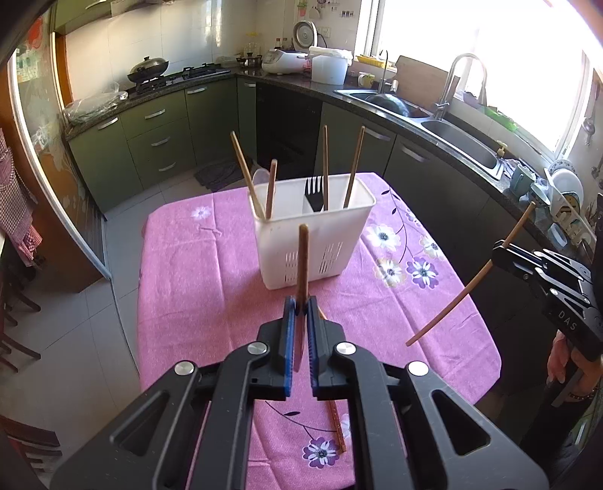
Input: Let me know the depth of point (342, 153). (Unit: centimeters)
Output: 100.5 cm
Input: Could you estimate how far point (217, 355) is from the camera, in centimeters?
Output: 28.3 cm
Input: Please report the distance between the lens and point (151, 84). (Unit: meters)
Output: 1.099 m
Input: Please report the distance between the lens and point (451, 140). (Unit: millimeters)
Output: 861 mm
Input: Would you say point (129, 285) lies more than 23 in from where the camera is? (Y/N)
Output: Y
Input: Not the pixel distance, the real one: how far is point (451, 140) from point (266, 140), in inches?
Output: 45.3 in
